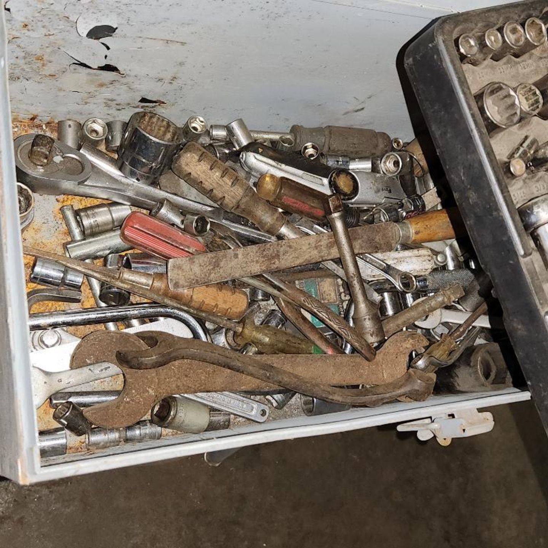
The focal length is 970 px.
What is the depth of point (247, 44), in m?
0.800
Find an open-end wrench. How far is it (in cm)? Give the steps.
Pixel: (226, 378)
Edge pixels: (74, 366), (430, 381)
Size in the image = √((430 − 74)² + (381 − 366)²) = 356 px
Physical size ≈ 28.6 cm
Depth = focal length × physical size / size in the image = 970 × 28.6 / 356 = 77.9 cm
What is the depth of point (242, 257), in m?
0.816
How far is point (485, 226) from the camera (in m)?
0.740
